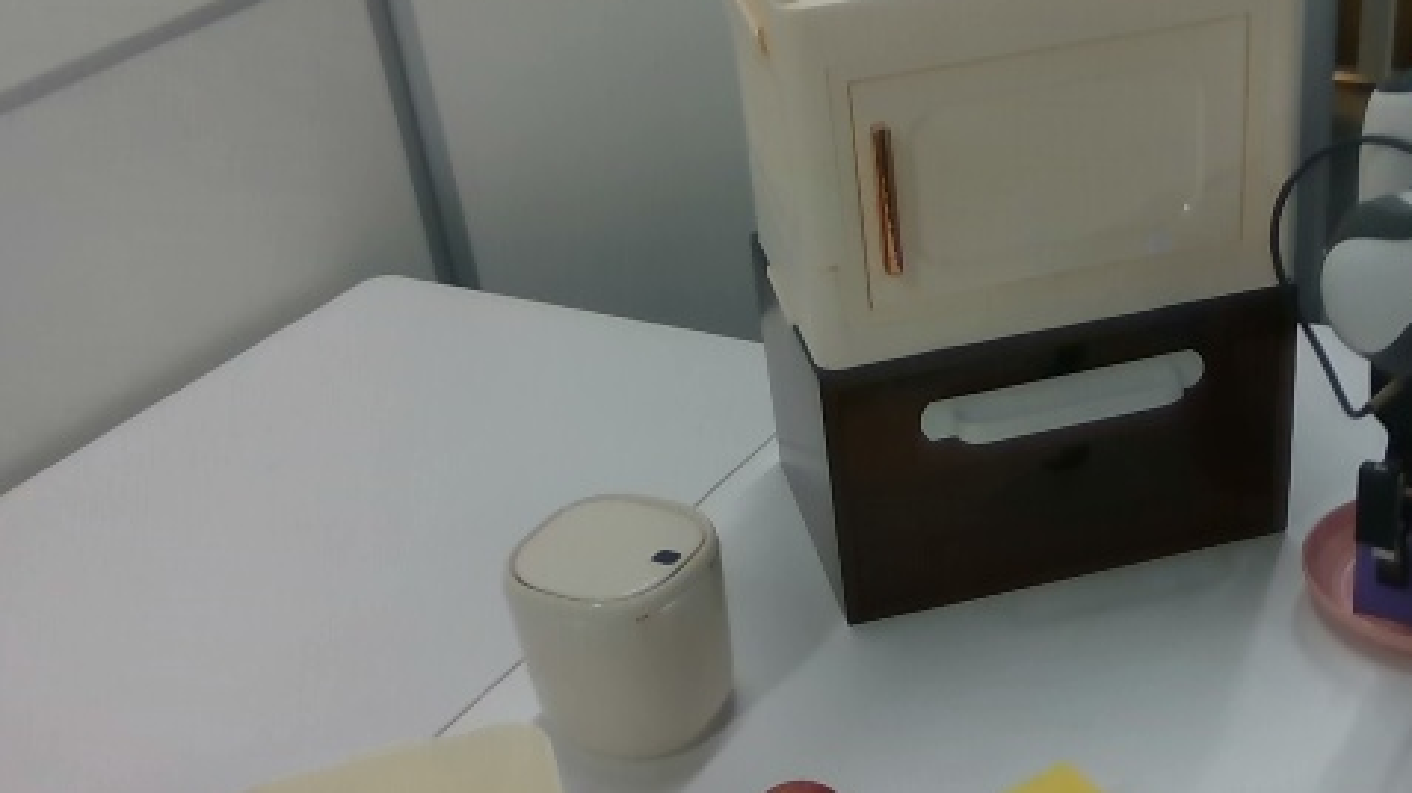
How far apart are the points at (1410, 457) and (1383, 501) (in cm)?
3.6
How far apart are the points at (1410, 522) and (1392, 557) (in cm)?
2.9
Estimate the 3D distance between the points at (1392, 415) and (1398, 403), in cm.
1.1
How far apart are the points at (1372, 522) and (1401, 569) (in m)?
0.047
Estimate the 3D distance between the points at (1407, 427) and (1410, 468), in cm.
2.9
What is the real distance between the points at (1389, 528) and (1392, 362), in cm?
19.4
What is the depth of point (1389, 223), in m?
0.984
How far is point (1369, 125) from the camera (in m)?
1.092
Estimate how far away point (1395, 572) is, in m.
1.219
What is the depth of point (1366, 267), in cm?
99.5
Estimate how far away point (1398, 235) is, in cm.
97.6
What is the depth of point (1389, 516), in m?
1.179
